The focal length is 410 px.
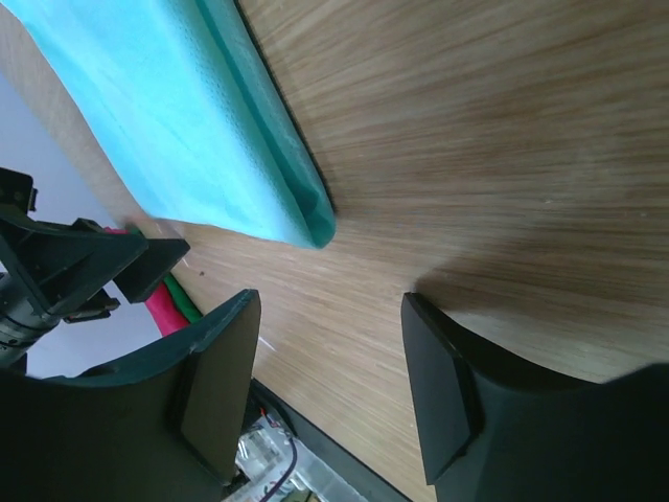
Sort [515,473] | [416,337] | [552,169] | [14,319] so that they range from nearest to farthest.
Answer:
[515,473] → [552,169] → [416,337] → [14,319]

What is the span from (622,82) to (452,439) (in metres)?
0.074

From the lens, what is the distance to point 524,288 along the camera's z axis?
0.108m

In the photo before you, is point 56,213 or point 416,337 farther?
point 56,213

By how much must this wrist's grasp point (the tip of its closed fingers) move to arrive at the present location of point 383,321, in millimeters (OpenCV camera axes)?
(23, 13, 30)

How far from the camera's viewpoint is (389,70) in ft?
0.320

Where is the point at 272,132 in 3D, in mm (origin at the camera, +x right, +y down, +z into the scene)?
(-21, -39, 135)

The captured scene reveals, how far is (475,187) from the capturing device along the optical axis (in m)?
0.100

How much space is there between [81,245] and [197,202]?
146 mm

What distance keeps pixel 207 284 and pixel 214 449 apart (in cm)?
34.3

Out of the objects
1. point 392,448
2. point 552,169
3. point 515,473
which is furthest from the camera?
point 392,448

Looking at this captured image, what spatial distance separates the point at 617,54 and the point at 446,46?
0.031 metres

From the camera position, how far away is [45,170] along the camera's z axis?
67.8 cm

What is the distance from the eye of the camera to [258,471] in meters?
1.057

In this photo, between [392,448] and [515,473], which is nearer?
[515,473]

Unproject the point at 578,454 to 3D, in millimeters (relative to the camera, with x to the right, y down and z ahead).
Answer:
(29, 24, 48)

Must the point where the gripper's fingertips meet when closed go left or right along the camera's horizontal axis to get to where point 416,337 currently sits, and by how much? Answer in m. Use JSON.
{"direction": "right", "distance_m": 0.027}

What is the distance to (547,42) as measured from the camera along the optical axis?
70 mm

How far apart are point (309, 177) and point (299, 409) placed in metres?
0.386

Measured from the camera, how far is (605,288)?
3.55 inches

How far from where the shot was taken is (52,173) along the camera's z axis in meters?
0.684

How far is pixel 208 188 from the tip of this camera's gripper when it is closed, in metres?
0.088

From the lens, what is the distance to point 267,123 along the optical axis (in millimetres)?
134

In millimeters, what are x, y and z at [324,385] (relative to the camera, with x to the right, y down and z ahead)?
(-9, 106, 320)

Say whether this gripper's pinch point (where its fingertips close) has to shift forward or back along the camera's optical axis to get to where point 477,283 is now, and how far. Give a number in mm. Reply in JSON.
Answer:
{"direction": "back", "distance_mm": 29}

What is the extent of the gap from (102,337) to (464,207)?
82.9 centimetres

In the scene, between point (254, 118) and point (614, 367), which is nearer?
point (614, 367)
